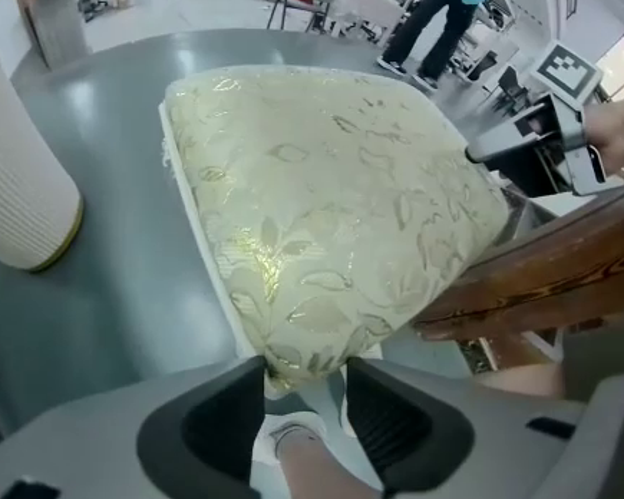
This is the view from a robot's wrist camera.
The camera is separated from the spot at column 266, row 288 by 98 mm.
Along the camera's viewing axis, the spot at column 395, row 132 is 164 mm out.
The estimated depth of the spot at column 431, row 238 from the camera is 133 mm.
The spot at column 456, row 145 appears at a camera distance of 202 mm.
